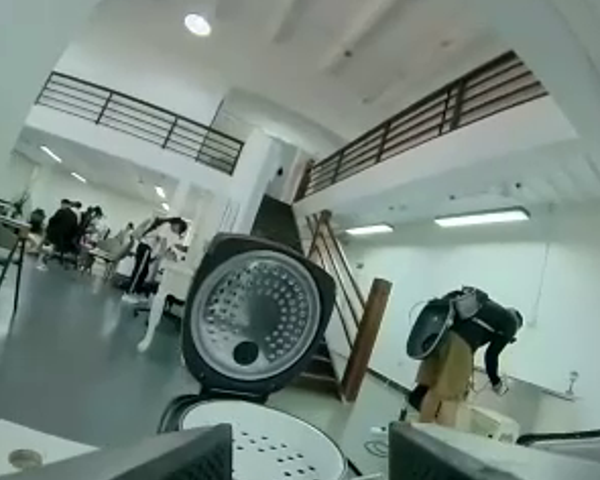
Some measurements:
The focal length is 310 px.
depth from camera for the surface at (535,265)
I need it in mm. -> 2692 millimetres
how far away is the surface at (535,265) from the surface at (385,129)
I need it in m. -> 2.791 metres
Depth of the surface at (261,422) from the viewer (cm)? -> 45.7 centimetres
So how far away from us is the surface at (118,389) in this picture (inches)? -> 65.7 inches
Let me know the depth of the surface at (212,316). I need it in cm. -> 47.4 centimetres
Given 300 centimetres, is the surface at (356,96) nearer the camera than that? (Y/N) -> N
